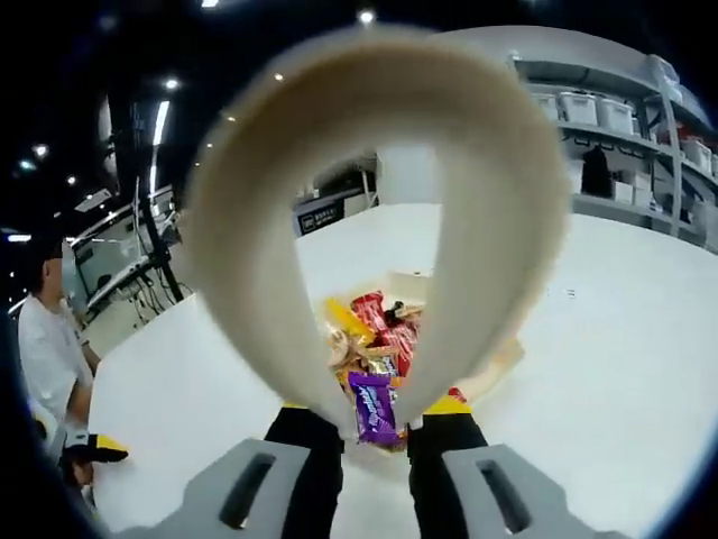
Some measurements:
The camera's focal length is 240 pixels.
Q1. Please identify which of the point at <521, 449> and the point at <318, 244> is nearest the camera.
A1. point at <521, 449>

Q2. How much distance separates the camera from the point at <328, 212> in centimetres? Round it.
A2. 216

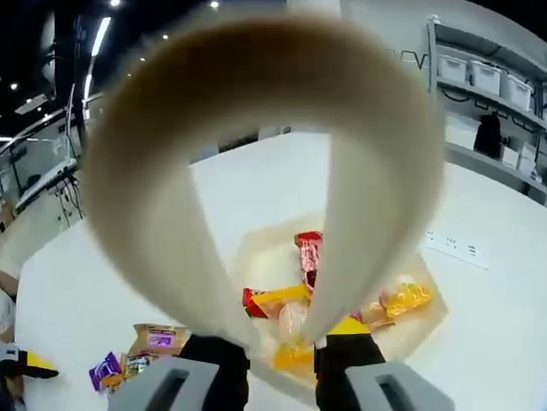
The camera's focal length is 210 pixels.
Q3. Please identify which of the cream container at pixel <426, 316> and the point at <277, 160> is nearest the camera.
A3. cream container at pixel <426, 316>

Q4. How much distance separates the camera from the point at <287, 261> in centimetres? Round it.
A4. 23

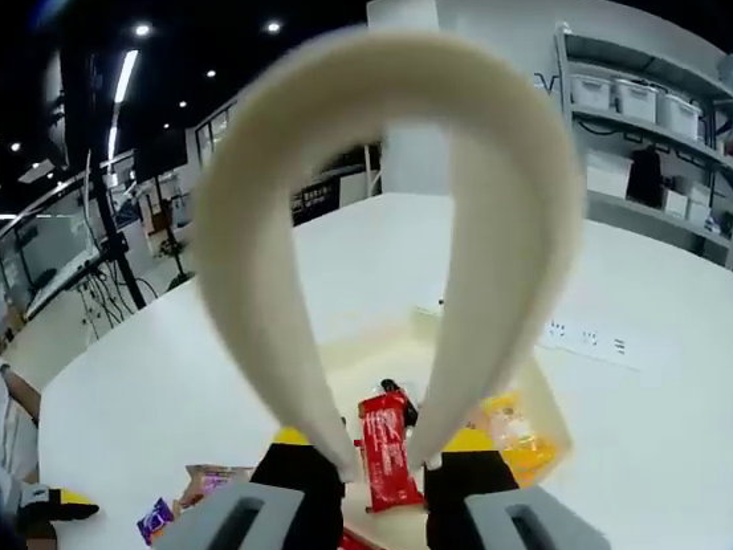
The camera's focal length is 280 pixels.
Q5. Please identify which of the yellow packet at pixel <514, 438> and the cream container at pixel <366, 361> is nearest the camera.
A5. yellow packet

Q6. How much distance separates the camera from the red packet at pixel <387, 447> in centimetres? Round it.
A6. 15

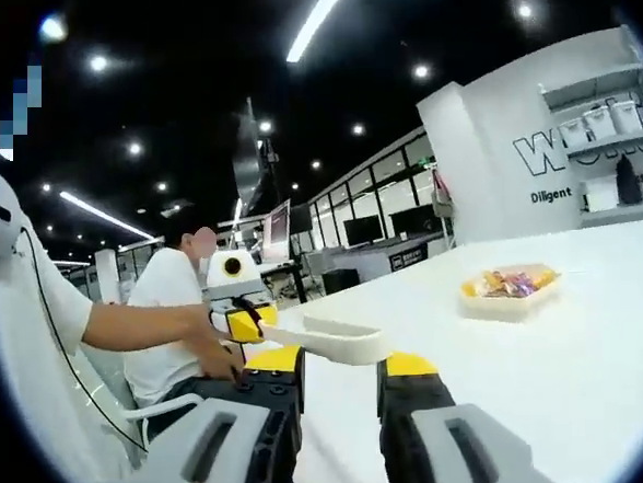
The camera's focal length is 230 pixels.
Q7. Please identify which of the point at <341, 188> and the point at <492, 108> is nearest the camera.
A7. point at <492, 108>

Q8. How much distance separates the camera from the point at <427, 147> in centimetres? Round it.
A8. 336

